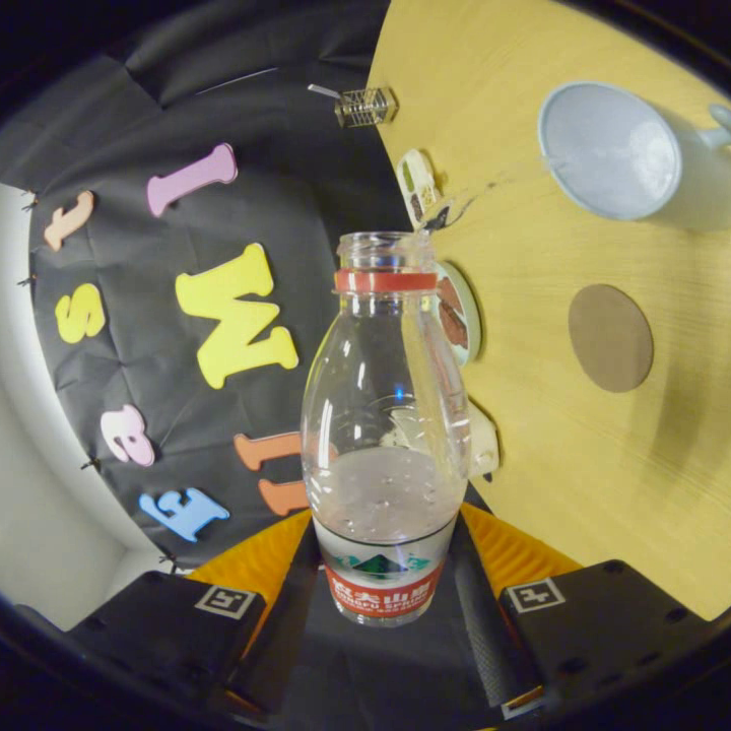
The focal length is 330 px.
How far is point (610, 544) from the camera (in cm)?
31.7
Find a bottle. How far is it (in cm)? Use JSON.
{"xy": [386, 409], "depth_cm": 9.0}
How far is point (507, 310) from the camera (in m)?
0.427
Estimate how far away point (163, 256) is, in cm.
69.9
